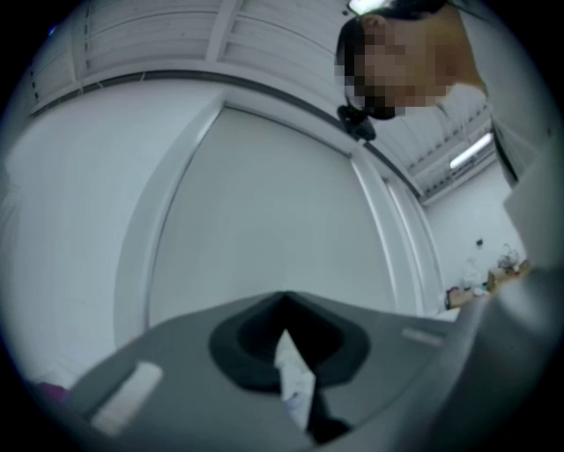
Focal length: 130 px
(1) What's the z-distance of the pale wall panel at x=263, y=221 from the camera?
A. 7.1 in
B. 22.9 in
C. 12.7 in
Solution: B
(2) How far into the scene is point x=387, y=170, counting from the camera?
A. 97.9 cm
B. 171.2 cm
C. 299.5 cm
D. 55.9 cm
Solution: B
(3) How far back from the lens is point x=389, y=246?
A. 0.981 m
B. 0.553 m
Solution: A
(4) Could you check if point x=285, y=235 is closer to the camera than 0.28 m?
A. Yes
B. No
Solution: B
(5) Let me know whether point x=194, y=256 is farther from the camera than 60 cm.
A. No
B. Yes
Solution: A
